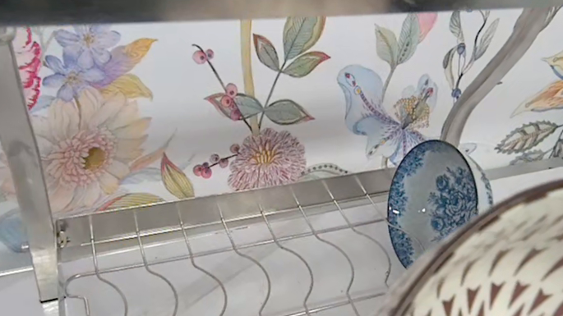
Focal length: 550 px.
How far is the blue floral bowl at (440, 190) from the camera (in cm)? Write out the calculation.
True size ≈ 10.0 cm
Opposite edges: (387, 224), (471, 161)
Apparent size = √((471 - 387)² + (224 - 161)²) = 105 px
Distance from the camera = focal length · true size / apparent size = 550 · 10.0 / 105 = 52.4 cm
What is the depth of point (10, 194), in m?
0.51
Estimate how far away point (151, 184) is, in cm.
57.0
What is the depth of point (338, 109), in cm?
62.8
